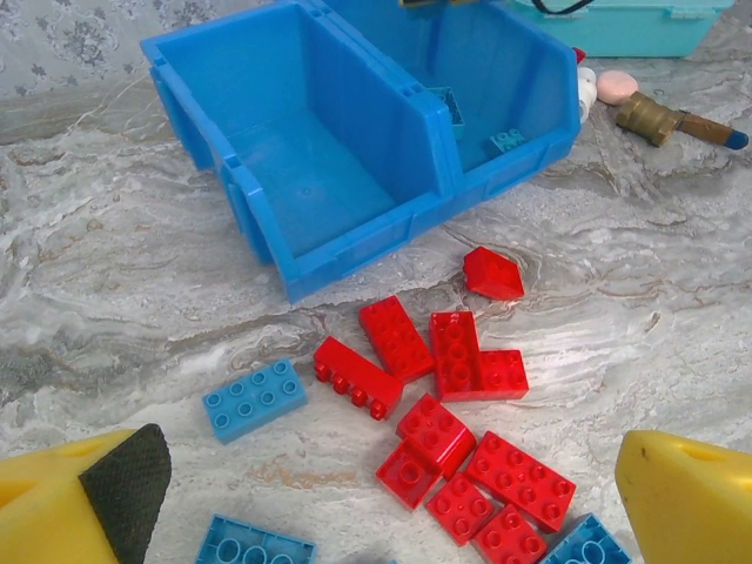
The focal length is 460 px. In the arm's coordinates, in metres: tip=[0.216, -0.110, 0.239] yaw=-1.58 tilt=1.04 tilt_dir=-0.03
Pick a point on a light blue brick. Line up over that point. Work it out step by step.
Light blue brick: at (589, 543)
Going straight down, the gripper lands at: (376, 547)
Gap right in the image: about 0.124 m
Gap up in the image: about 0.001 m
Image right, in the arm's axes = (cos(yaw), sin(yaw)) = (cos(-1.58), sin(-1.58)) = (-0.009, -1.000)
Image up, in the arm's axes = (-sin(yaw), cos(yaw)) = (1.000, -0.009)
Move = gap right * image right + gap up * image up = 0.124 * (-0.009, -1.000) + 0.001 * (1.000, -0.009) = (0.000, -0.124) m
Target = tip + move = (0.216, -0.110) + (0.000, -0.124) = (0.216, -0.234) m
Length of the move = sqrt(0.000^2 + (-0.124)^2) = 0.124 m
Lined up before moving (within 0.02 m)? 0.124 >= 0.02, so no
